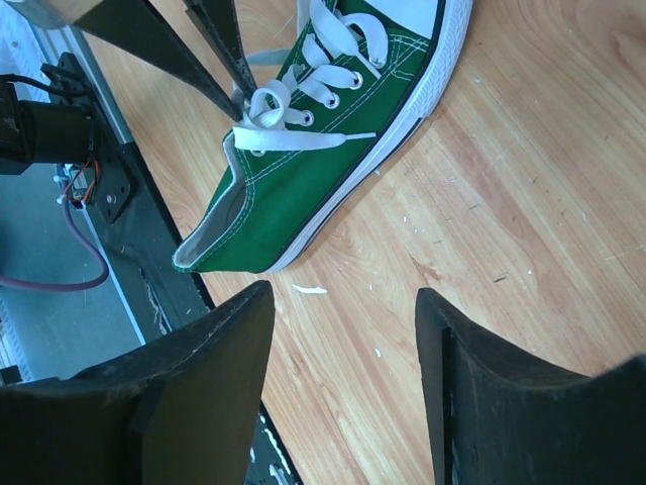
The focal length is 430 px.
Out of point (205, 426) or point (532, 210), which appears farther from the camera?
point (532, 210)

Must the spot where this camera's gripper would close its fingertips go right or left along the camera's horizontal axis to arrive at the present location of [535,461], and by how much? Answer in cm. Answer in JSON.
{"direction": "right", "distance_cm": 1.9}

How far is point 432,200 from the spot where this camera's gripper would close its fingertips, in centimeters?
13.5

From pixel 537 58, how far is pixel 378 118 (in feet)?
0.29

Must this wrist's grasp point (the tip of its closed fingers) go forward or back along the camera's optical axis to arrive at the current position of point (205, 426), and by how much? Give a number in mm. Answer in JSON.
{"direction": "back", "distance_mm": 64}

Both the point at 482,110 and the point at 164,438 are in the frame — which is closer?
the point at 164,438

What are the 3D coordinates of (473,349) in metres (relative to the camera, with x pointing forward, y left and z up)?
(0.084, -0.030, -0.021)

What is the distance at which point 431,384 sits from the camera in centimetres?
10.6

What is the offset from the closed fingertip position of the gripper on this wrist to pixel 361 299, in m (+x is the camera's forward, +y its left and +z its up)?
(0.155, -0.021, -0.023)

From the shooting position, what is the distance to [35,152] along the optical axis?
45.0cm

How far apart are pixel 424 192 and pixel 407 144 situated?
1.26 inches

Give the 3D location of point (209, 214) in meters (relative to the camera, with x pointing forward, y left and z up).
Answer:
(0.297, 0.075, 0.019)

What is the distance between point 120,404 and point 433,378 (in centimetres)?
7.0

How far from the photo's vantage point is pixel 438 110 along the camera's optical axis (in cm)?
25.2

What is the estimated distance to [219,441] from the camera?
93mm

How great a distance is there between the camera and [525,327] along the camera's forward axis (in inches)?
9.26

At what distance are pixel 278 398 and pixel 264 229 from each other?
0.528 ft

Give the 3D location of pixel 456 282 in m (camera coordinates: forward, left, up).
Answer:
(0.258, -0.082, -0.024)

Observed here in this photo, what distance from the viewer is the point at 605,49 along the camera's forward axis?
0.20 metres

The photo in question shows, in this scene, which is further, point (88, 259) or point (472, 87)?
point (88, 259)

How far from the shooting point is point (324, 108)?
24.6 cm

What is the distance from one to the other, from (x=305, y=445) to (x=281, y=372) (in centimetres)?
6.2

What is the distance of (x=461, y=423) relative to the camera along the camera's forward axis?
0.07 meters

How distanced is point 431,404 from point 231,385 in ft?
0.16

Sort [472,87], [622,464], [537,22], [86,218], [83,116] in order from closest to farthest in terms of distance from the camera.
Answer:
[622,464] → [537,22] → [472,87] → [83,116] → [86,218]

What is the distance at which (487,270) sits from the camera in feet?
0.81

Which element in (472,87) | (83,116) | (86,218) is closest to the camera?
(472,87)
